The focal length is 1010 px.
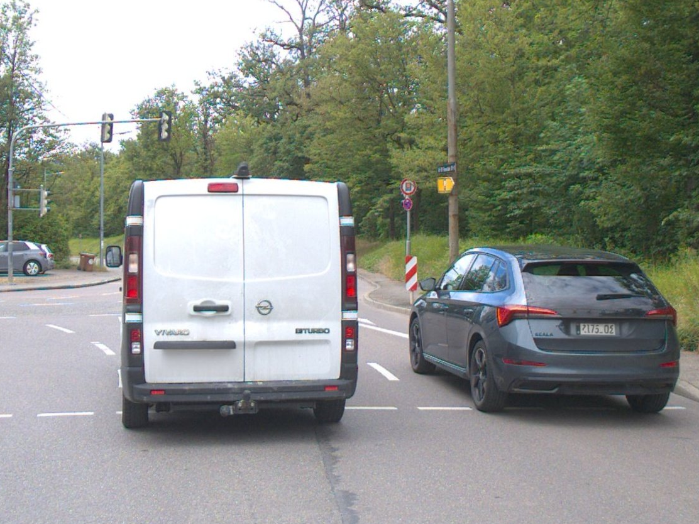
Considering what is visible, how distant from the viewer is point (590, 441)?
8.08 metres

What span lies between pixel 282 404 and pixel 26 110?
52587 millimetres

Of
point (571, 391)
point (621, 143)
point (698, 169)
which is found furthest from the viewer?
point (621, 143)

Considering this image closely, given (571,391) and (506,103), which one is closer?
(571,391)

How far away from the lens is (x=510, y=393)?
8843 millimetres

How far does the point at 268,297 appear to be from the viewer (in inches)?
292

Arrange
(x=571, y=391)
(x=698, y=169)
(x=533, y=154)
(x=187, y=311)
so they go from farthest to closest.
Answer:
(x=533, y=154) → (x=698, y=169) → (x=571, y=391) → (x=187, y=311)

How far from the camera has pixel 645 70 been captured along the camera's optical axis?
22.2 meters

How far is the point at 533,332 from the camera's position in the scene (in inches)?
334

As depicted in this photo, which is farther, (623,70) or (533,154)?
(533,154)

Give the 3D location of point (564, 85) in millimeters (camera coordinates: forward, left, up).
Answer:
(31794, -6615, 5204)

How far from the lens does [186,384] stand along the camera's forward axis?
23.9 feet

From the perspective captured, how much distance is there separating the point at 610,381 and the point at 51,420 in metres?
4.63

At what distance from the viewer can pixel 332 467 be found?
7067 millimetres

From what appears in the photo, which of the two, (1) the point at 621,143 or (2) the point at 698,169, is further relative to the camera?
(1) the point at 621,143

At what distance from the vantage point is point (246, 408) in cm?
727

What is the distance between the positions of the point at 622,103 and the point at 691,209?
9.02 ft

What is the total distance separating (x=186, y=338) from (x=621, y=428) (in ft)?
12.3

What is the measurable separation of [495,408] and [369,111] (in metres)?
52.7

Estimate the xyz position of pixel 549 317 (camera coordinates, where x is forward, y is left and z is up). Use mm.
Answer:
(8586, -1649, -439)

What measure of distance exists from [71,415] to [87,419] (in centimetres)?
24

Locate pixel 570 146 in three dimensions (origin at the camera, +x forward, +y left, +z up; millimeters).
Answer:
(28866, -6172, 3081)

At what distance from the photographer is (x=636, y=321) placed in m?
8.60
